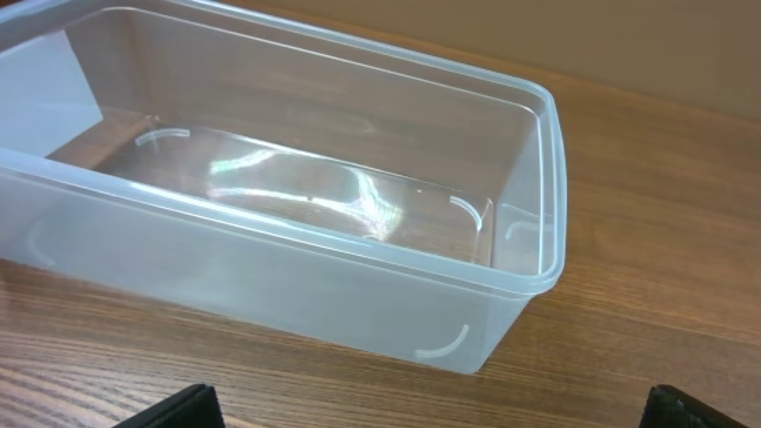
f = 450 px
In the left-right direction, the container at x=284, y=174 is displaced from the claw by 5 inches to the left.
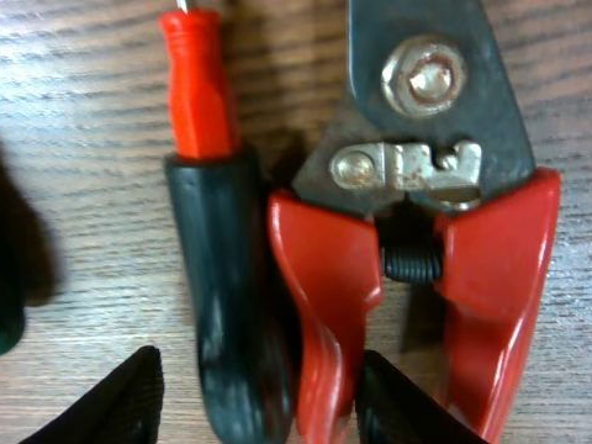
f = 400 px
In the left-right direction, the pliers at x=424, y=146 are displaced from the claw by 1 inch to the right.
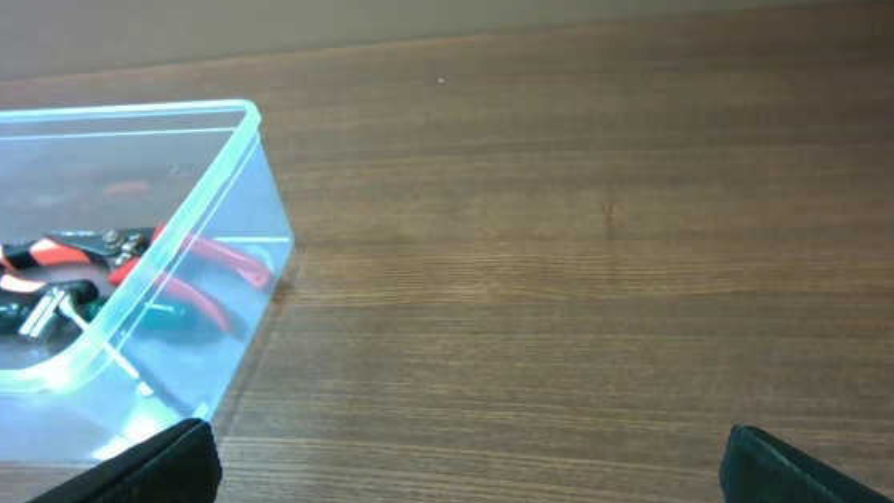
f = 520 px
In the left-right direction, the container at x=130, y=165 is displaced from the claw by 9 inches to the left.
